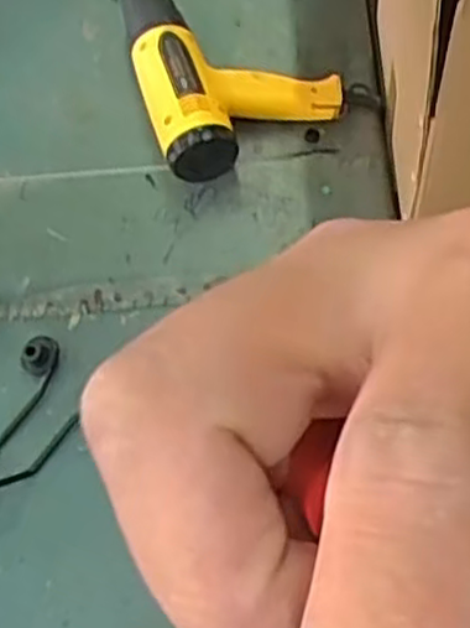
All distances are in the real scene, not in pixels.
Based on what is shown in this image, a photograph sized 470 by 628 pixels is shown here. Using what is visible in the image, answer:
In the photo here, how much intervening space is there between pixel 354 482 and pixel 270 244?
0.80 m

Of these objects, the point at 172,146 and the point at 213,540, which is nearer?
the point at 213,540

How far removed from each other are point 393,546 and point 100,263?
828 mm

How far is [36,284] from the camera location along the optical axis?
0.93m

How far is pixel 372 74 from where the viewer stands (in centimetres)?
97.5

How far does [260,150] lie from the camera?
0.95m

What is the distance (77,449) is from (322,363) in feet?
2.31

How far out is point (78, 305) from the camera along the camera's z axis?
895 mm

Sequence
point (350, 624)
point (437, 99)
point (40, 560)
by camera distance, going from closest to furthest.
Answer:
1. point (350, 624)
2. point (437, 99)
3. point (40, 560)

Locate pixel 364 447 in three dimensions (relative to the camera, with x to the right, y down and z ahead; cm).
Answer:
(1.6, 1.6, 10.8)

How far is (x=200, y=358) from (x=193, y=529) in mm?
23

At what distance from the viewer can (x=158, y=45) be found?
36.79 inches

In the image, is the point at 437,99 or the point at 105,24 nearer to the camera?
the point at 437,99

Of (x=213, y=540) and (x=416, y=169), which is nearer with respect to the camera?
(x=213, y=540)

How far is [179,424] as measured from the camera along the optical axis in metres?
0.12

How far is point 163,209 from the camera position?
917 millimetres

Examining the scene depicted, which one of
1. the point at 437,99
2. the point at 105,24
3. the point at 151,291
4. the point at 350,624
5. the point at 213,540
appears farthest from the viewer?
the point at 105,24

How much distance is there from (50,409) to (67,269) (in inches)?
5.98

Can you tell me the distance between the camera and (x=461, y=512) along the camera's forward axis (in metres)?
0.10

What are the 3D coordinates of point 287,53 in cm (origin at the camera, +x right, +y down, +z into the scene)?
(5.9, -28.5, 99.4)

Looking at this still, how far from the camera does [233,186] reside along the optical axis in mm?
949

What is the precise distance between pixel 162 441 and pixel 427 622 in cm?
4.2

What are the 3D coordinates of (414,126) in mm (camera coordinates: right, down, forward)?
(161, -167, 795)
